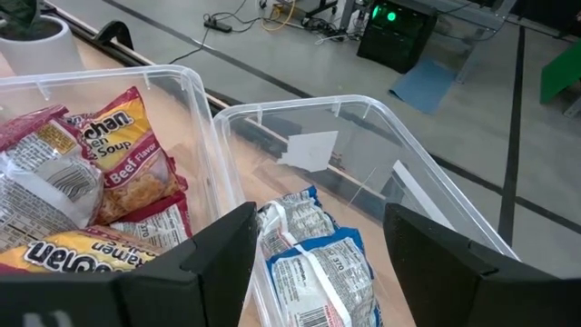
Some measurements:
I need to move sideways to line up with the packet seen at (51, 181), and the move is 0.18m left.
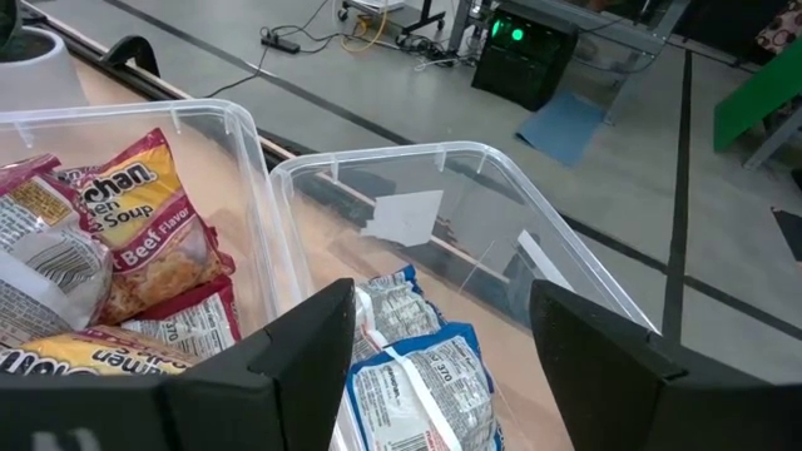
I need to move sideways to line up with the packet seen at (104, 350), and the move is 0.16m left.
